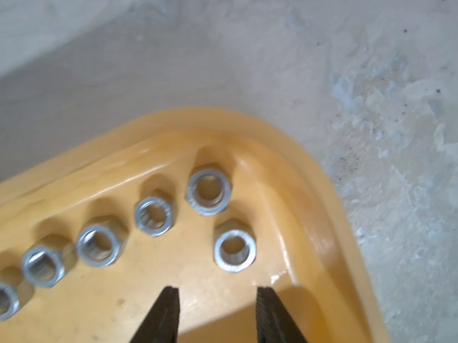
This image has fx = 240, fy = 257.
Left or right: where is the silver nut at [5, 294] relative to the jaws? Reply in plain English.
Going by the photo, left.
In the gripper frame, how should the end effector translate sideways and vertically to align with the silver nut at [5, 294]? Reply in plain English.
Move 13.1cm left and 4.2cm down.
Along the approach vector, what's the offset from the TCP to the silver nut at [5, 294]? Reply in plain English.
The silver nut at [5, 294] is 3.5cm ahead.
